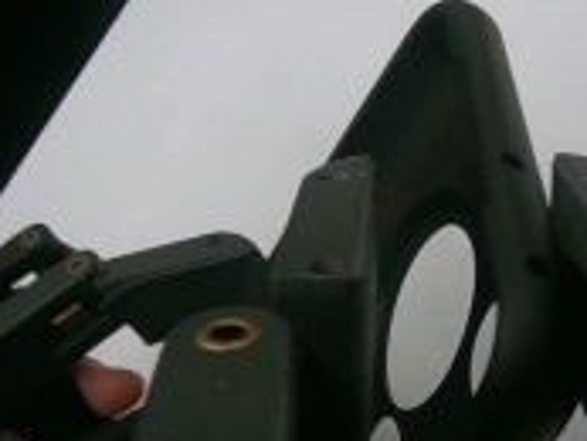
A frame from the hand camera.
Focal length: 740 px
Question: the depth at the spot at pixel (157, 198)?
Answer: 37.6 cm.

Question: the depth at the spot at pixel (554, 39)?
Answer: 24.3 cm.

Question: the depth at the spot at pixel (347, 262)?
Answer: 7.7 cm.

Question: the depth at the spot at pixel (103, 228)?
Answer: 39.9 cm.

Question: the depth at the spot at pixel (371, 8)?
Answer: 32.0 cm.

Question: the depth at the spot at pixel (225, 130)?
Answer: 36.0 cm.

